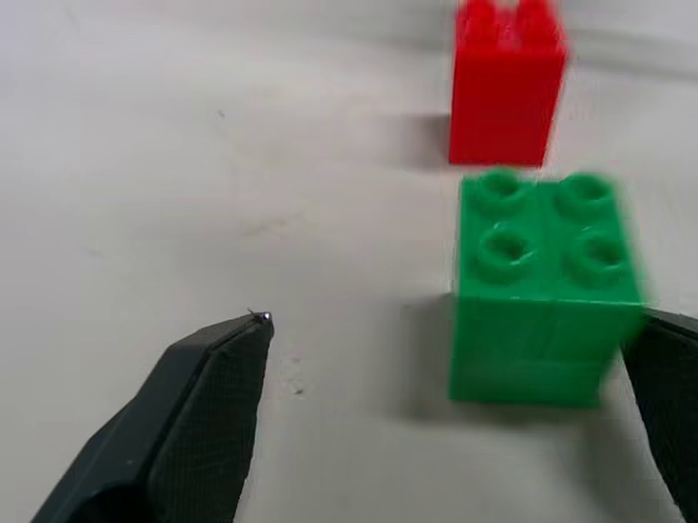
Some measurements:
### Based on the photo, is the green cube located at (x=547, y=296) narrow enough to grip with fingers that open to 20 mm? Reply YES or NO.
NO

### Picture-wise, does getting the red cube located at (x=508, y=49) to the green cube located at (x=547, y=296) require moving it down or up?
down

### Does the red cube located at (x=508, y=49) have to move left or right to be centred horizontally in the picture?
left

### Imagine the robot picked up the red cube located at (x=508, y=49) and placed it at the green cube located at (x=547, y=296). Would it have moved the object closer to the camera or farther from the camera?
closer

